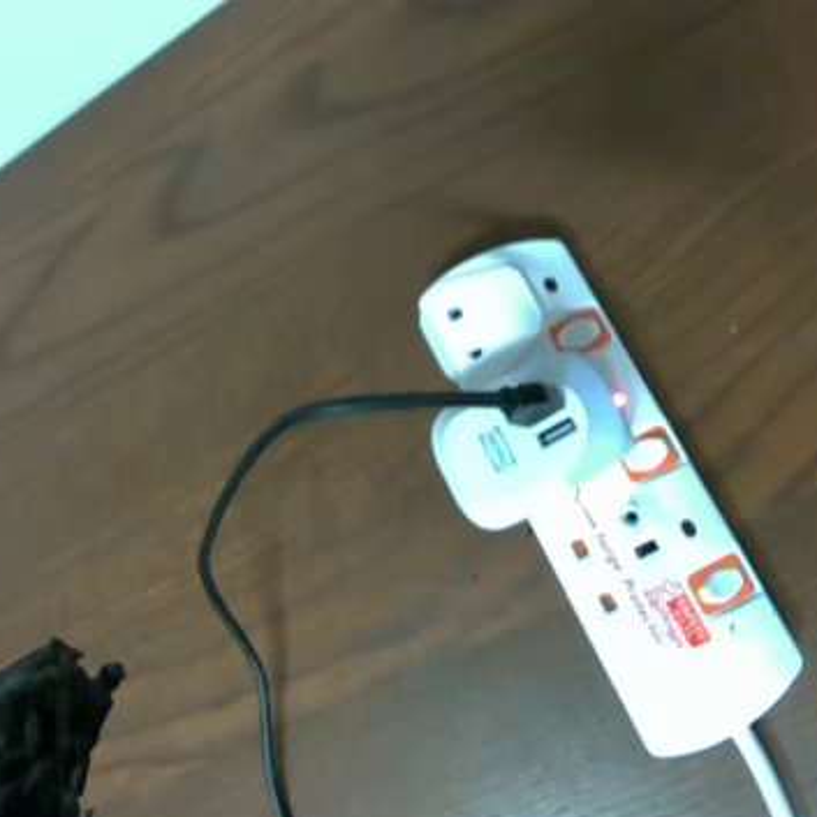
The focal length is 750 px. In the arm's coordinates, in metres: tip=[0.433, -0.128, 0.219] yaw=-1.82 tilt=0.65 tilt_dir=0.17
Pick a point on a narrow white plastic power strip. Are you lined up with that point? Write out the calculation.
Narrow white plastic power strip: pixel (586, 473)
Where the gripper would land if lowered vertically: (598, 587)
Offset right in the picture ≈ 0.000 m
Offset up in the picture ≈ 0.041 m
Picture right, in the arm's axes = (cos(yaw), sin(yaw)) = (cos(-1.82), sin(-1.82)) = (-0.247, -0.969)
Picture up, in the arm's axes = (-sin(yaw), cos(yaw)) = (0.969, -0.247)
Move = offset right * picture right + offset up * picture up = 0.000 * (-0.247, -0.969) + 0.041 * (0.969, -0.247) = (0.040, -0.010) m
Target = tip + move = (0.433, -0.128) + (0.040, -0.010) = (0.473, -0.138) m
Distance to move = sqrt(0.040^2 + (-0.010)^2) = 0.041 m
Lined up (within 0.02 m)? 0.041 >= 0.02, so no
